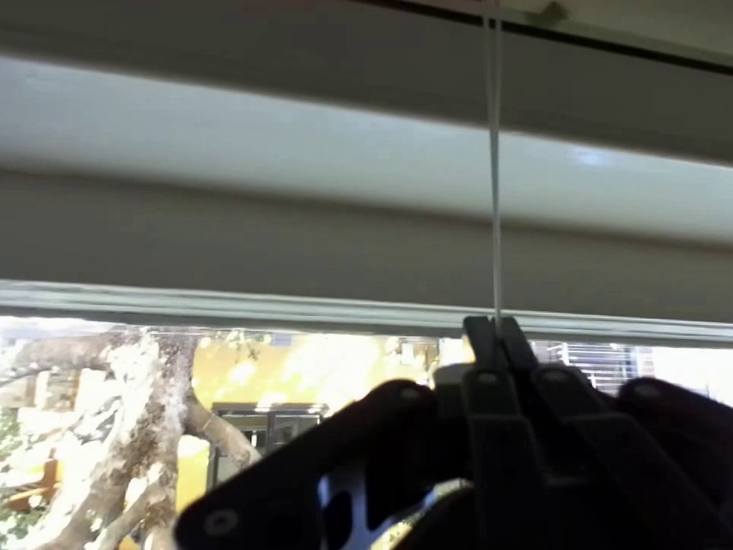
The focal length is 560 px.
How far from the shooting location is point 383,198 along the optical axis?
269 millimetres

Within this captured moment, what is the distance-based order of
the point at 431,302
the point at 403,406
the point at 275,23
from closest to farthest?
1. the point at 403,406
2. the point at 275,23
3. the point at 431,302

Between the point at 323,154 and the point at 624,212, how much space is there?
0.162 meters

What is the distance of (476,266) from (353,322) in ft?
0.230

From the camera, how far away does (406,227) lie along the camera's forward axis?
28.4cm

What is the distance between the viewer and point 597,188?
259 mm

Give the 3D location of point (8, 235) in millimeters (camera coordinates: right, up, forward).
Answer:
(-146, 16, 237)

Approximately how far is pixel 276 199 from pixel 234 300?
2.04 inches

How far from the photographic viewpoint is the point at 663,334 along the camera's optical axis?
1.061 feet

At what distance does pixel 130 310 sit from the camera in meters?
0.257

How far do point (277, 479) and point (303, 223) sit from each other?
18.7 centimetres

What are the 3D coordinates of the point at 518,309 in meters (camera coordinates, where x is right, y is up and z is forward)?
(0.080, -0.018, 0.290)

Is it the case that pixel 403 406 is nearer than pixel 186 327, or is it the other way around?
pixel 403 406

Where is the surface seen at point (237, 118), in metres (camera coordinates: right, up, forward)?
(-0.047, 0.057, 0.206)

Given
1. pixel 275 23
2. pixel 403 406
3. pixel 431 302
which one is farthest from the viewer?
pixel 431 302

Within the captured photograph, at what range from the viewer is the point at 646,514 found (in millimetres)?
77

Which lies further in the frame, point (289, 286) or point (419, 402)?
point (289, 286)

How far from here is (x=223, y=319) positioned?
268 millimetres

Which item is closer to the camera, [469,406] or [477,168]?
[469,406]

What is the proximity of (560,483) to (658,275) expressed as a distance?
265 mm

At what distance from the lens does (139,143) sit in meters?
0.222

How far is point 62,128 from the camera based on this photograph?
8.40 inches

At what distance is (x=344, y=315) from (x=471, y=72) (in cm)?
12.5
